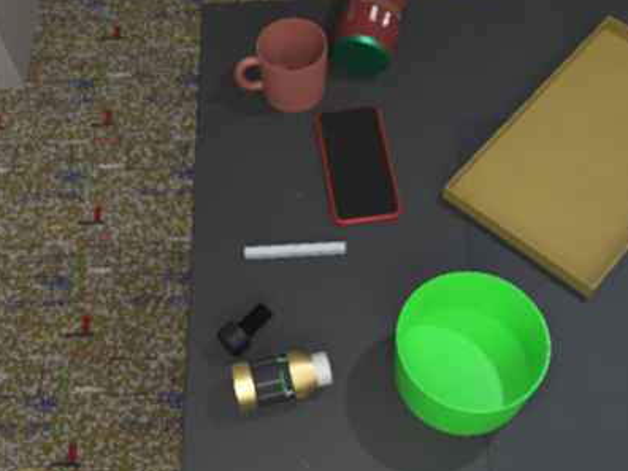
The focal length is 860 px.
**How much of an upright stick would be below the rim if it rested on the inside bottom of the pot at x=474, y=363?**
7 cm.

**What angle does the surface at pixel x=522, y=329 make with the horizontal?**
87°.

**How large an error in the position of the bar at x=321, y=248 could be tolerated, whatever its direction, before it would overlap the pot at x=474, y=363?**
10 cm.

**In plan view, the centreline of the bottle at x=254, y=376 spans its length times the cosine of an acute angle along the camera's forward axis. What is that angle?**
78°.

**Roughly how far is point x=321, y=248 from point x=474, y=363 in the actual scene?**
19 cm.

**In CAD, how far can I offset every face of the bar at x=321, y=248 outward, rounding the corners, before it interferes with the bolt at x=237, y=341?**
6 cm.

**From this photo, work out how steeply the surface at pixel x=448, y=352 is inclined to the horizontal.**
0°.

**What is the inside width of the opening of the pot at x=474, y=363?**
13 cm.

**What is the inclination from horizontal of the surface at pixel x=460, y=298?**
88°.

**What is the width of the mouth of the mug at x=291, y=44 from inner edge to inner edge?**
7 cm.

